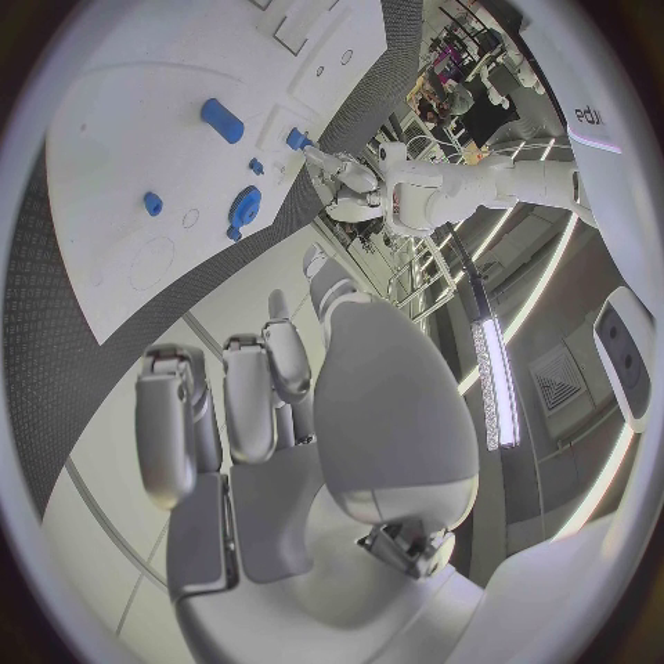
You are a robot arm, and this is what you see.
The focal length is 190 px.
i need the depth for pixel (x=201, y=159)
13.1 centimetres

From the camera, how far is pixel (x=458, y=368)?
230.1 centimetres

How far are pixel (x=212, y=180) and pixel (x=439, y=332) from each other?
331.3 centimetres

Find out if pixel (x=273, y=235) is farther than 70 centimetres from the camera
no

